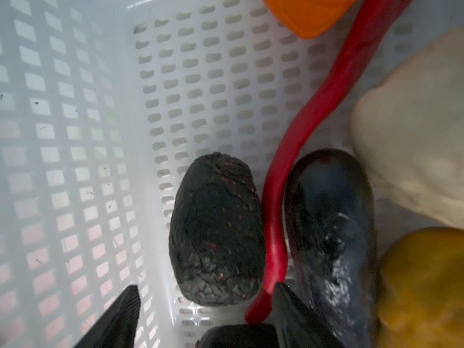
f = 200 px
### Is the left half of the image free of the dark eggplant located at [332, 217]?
yes

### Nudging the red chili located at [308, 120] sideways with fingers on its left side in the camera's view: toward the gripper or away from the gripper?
away from the gripper

